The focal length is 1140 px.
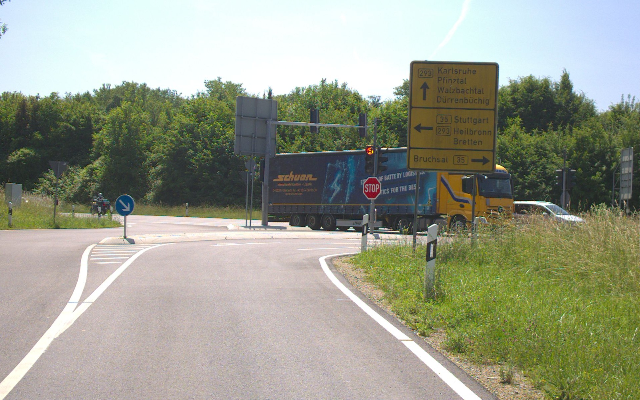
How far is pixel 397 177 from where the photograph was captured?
55.3 metres

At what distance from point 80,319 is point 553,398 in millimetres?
5849

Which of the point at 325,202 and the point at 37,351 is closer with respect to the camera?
the point at 37,351

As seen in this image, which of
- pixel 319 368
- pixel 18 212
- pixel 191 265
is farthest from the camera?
pixel 18 212

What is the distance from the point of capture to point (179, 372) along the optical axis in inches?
355

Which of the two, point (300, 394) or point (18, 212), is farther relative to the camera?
point (18, 212)

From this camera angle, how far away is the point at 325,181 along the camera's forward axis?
59604 millimetres

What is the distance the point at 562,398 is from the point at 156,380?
302 centimetres

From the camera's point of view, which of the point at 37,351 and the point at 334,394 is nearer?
the point at 334,394

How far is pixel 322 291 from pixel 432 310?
2.85 metres

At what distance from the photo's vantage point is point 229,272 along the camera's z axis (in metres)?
19.4

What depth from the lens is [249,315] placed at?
43.1 ft

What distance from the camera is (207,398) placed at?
26.1 feet

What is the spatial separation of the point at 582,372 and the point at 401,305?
19.7 feet

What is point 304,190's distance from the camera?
200ft

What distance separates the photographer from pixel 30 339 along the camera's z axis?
10.8m

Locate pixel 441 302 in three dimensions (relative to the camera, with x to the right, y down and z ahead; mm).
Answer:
(1552, 1327, 14295)

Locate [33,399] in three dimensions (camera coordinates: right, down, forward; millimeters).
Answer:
(-1930, 1374, 7752)

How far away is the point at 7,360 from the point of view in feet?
31.3

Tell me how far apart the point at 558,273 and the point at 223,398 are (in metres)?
10.8

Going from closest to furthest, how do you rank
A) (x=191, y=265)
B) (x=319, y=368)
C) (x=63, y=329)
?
(x=319, y=368) < (x=63, y=329) < (x=191, y=265)

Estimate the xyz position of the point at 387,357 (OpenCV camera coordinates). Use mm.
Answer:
(612, 1405, 10008)

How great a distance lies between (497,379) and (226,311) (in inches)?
189
